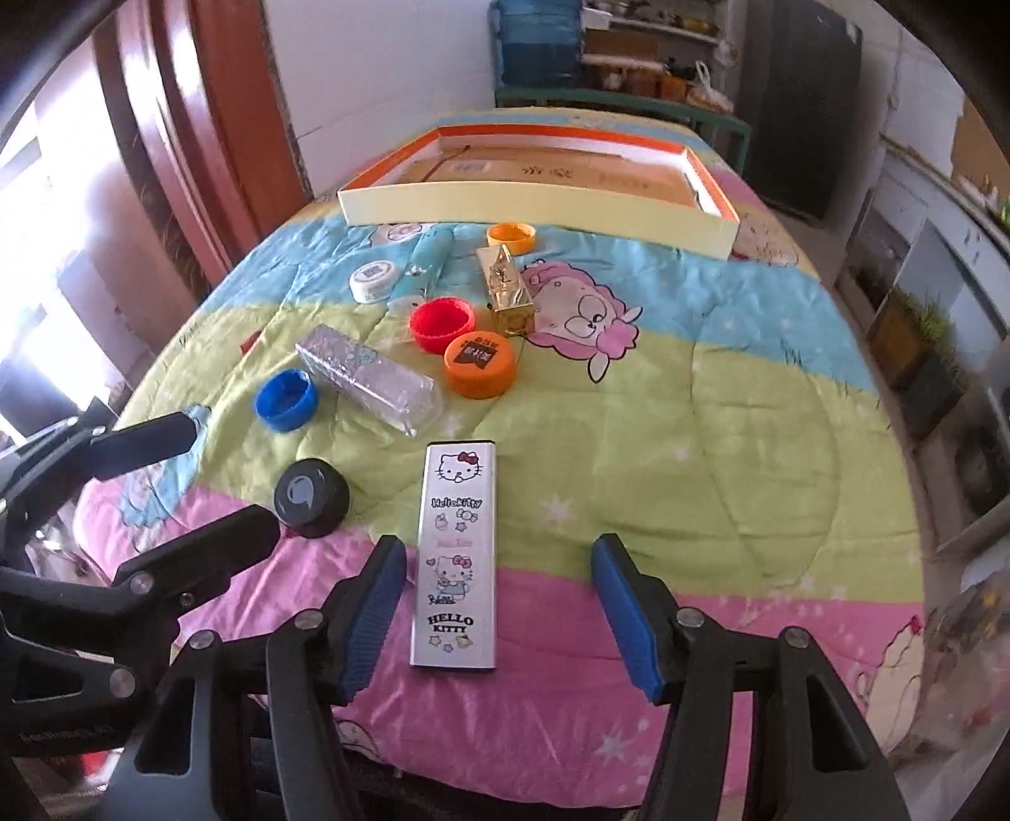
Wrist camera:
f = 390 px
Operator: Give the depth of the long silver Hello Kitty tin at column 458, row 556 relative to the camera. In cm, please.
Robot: 11.6 centimetres
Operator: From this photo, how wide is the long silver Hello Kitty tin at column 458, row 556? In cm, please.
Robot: 2.5 centimetres
